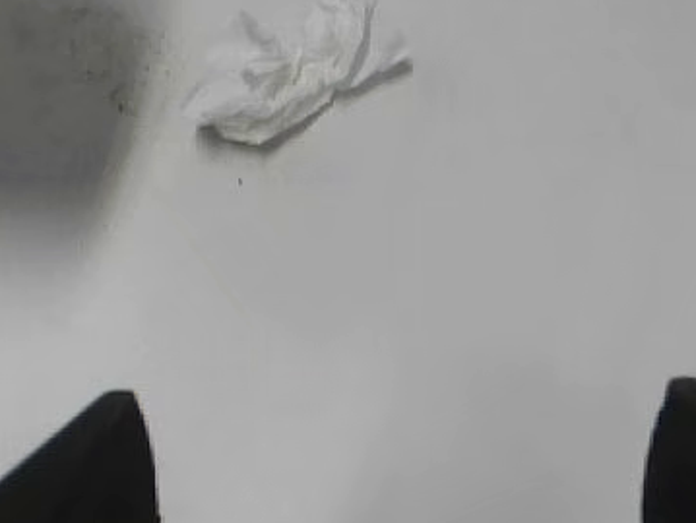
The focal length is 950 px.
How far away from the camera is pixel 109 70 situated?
40.8 cm

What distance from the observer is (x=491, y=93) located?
17.05 inches

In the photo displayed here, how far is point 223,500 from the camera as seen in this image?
0.391 m

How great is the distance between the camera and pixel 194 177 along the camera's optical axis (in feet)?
1.335

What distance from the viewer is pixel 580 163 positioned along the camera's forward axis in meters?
0.435

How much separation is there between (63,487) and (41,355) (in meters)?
0.309

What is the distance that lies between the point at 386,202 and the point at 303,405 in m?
0.095

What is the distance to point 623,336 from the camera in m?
0.427

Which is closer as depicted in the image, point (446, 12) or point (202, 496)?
point (202, 496)

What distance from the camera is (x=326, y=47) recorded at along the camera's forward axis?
0.403 metres

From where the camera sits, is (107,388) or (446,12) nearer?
(107,388)

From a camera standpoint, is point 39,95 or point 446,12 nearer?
point 39,95

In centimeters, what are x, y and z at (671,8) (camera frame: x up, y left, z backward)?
(12.3, -15.7, -45.3)

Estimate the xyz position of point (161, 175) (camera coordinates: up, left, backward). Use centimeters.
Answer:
(3.6, 7.7, -40.5)

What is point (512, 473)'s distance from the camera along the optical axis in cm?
41.0

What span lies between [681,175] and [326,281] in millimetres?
177

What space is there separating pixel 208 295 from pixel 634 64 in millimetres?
227

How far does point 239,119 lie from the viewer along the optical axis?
0.385m

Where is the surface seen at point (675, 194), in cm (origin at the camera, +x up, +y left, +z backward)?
(3.2, -15.5, -44.1)

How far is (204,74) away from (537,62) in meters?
0.156

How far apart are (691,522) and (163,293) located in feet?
1.035
